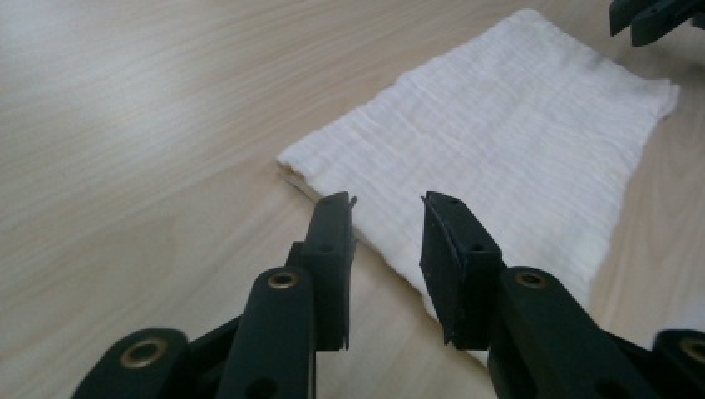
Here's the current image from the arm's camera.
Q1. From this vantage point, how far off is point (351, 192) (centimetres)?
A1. 17.9 centimetres

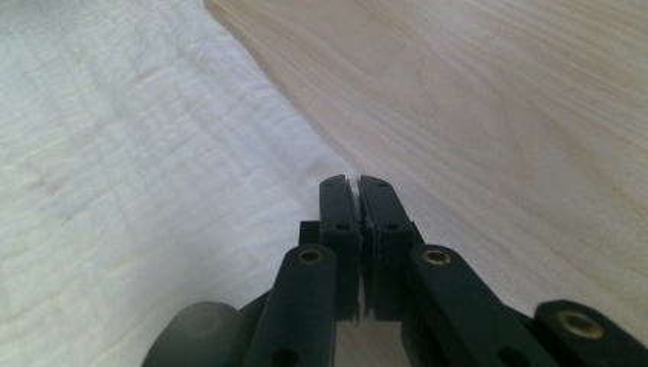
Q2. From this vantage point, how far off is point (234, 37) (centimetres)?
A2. 16.8 centimetres

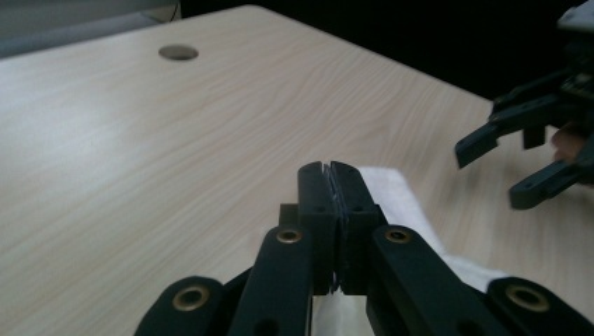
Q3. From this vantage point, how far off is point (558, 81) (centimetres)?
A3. 23.9 centimetres

